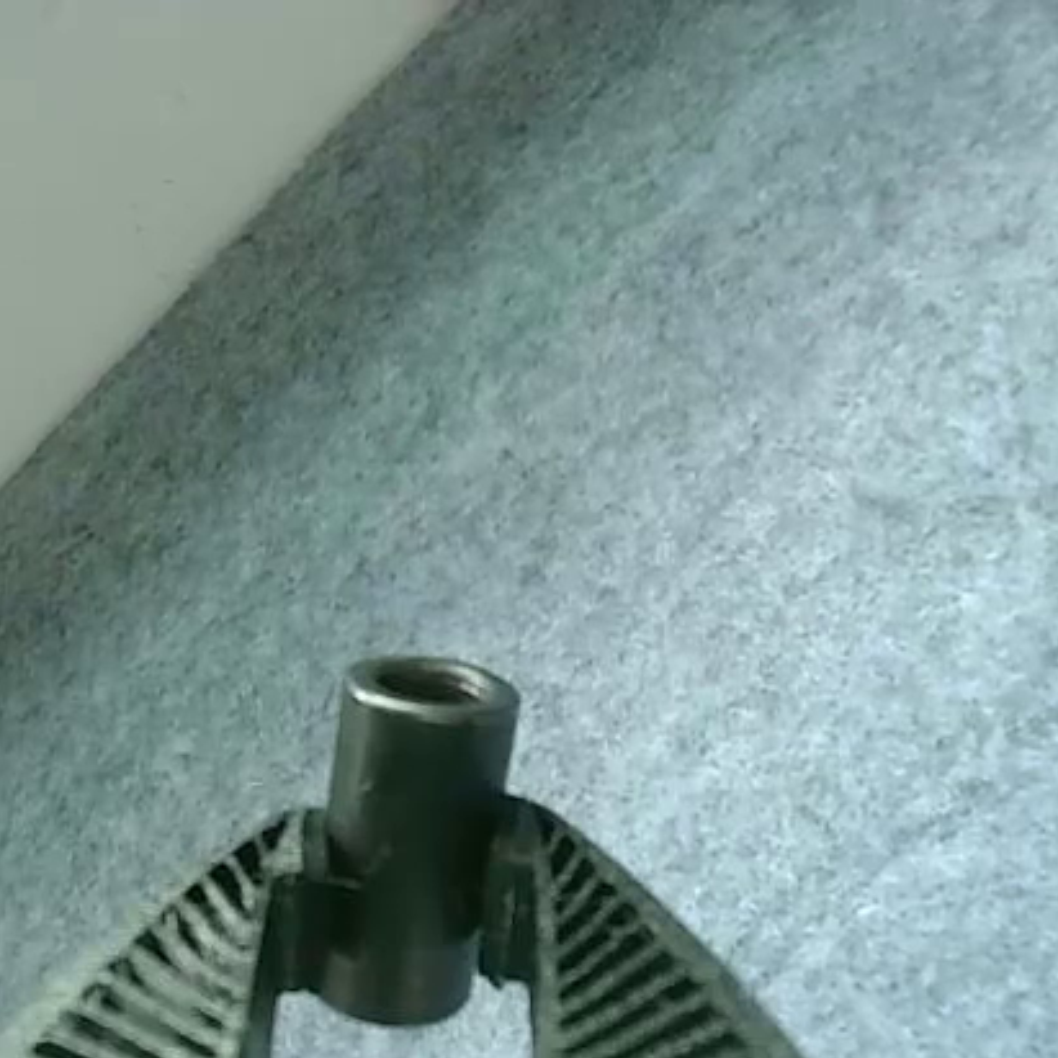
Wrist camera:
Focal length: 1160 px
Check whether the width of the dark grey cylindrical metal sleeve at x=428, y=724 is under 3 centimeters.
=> yes
